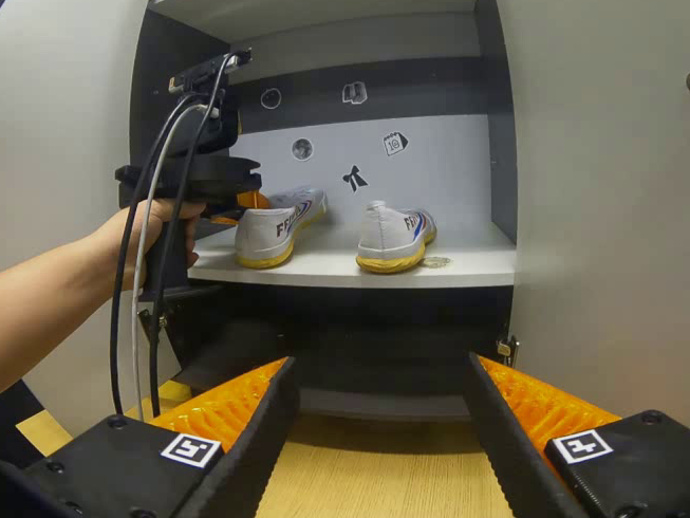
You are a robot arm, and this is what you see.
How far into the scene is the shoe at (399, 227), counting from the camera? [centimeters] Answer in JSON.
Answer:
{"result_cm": 33.2}
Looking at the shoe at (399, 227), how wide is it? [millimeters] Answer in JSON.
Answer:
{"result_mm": 66}
